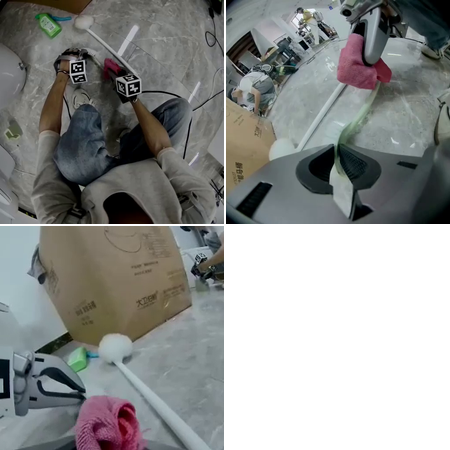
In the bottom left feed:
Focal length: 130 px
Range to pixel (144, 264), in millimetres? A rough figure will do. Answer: around 486 millimetres
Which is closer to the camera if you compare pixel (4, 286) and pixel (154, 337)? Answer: pixel (154, 337)
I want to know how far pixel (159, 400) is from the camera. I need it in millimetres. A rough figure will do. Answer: around 184 millimetres
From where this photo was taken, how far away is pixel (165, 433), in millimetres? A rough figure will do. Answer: around 137 millimetres
